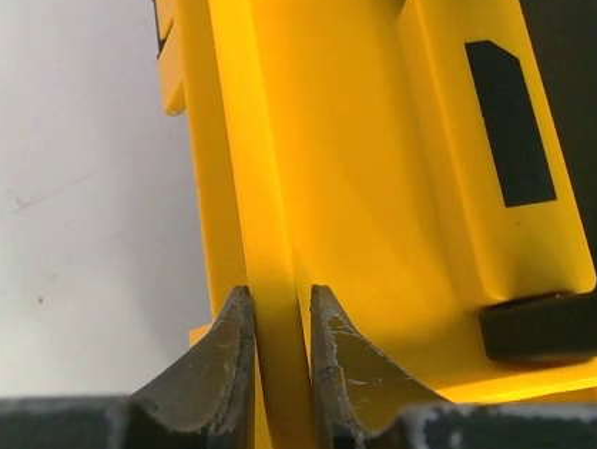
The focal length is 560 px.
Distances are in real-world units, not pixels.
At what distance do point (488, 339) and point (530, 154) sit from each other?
0.204 ft

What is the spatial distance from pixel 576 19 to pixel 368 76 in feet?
0.291

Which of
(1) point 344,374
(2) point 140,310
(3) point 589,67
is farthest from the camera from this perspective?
(2) point 140,310

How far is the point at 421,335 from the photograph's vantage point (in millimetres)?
185

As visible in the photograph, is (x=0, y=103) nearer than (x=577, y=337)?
No

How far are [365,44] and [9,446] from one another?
0.197 meters

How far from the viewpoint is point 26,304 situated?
313 millimetres

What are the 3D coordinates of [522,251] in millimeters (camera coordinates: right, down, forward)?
(71, 9, 176)

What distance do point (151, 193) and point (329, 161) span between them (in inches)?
6.49

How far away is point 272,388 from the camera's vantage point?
12.7 cm

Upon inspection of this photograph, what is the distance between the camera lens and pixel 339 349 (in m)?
0.098

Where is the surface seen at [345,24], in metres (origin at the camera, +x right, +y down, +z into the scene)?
(0.018, -0.075, 0.209)

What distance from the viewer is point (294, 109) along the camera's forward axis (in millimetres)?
200

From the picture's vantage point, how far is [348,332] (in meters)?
0.108

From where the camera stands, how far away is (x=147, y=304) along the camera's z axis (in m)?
0.312

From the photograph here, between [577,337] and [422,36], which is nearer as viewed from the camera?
[577,337]

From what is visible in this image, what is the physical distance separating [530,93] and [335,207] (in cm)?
7.6

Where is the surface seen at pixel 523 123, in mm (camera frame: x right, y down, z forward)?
(74, -33, 183)

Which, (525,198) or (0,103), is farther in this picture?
(0,103)

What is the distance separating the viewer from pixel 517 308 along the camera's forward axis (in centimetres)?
16.5

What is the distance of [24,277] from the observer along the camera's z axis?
31.7 centimetres

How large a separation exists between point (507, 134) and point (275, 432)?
12.1 centimetres

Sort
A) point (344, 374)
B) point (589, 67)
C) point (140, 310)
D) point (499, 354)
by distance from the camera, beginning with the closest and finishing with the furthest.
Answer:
point (344, 374)
point (589, 67)
point (499, 354)
point (140, 310)
